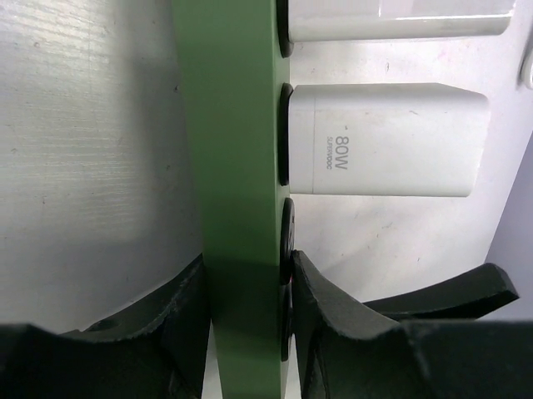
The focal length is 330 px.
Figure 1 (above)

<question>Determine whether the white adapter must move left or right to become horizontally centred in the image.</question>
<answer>left</answer>
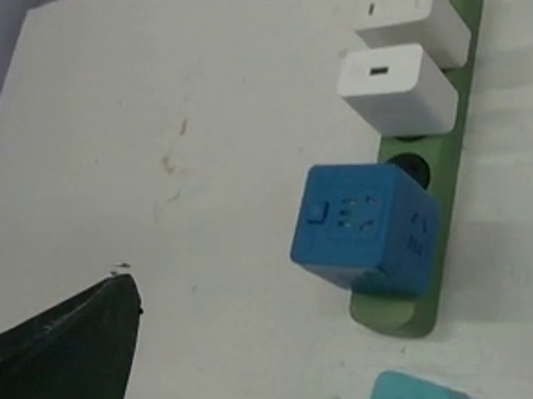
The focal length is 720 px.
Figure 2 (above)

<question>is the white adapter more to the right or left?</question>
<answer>right</answer>
